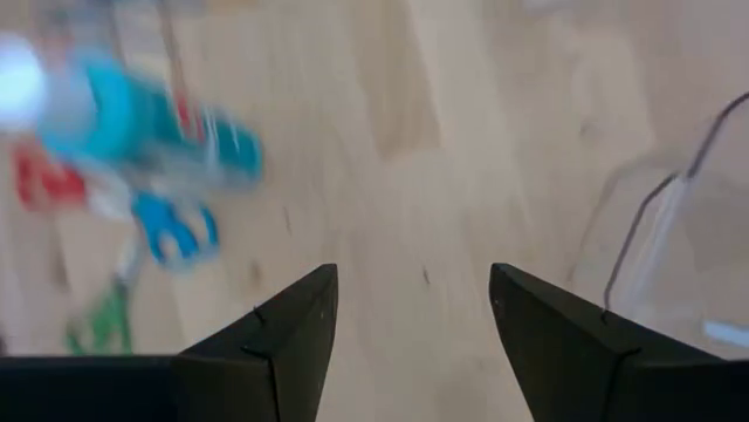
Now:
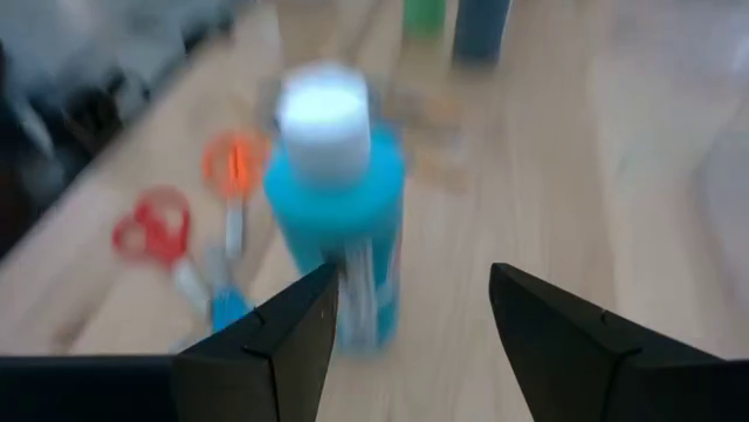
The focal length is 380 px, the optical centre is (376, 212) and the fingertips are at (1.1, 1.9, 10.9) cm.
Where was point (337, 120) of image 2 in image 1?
[27, 99]
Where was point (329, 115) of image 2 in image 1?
[19, 97]
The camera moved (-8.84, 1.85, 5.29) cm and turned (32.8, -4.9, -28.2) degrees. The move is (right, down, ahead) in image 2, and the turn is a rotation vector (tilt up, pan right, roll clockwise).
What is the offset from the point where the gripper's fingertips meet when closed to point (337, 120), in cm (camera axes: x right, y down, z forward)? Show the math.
In image 1: (27, 99)
Lens distortion: small
With the camera's turn undone = (27, 99) rotated by (-32.8, 4.9, 28.2) degrees = (143, 191)
Disparity in x = 143 - 337 = -194 px
Pixels from centre = 143 - 376 = -233 px
Depth = (focal length * move right - pixels from centre * move ahead) / disparity = (380 * (-8.84) - (-233) * 5.29) / (-194) = (-3359.2 - (-1232.57)) / (-194) = -2126.63 / (-194) = 11.0 cm
Right of the camera = (x - centre x) * depth / focal length = (337 - 376) * 11.0 / 380 = -1.1 cm
Down from the camera = (y - centre y) * depth / focal length = (120 - 212) * 11.0 / 380 = -2.7 cm
From the fingertips = (right, down, depth) - fingertips = (-1.1, -2.7, 11.0) - (1.1, 1.9, 10.9) = (-2.2, -4.6, 0.1) cm
If I closed now, would that point be between the fingertips? no
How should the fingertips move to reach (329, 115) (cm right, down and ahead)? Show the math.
In image 1: (19, 97)
Lens distortion: small
With the camera's turn undone = (19, 97) rotated by (-32.8, 4.9, 28.2) degrees = (139, 187)
Disparity in x = 139 - 329 = -190 px
Pixels from centre = 139 - 376 = -237 px
Depth = (focal length * move right - pixels from centre * move ahead) / disparity = (380 * (-8.84) - (-237) * 5.29) / (-190) = (-3359.2 - (-1253.73)) / (-190) = -2105.47 / (-190) = 11.1 cm
Right of the camera = (x - centre x) * depth / focal length = (329 - 376) * 11.1 / 380 = -1.4 cm
Down from the camera = (y - centre y) * depth / focal length = (115 - 212) * 11.1 / 380 = -2.8 cm
From the fingertips = (right, down, depth) - fingertips = (-1.4, -2.8, 11.1) - (1.1, 1.9, 10.9) = (-2.5, -4.7, 0.2) cm
If I closed now, would that point be between the fingertips? no
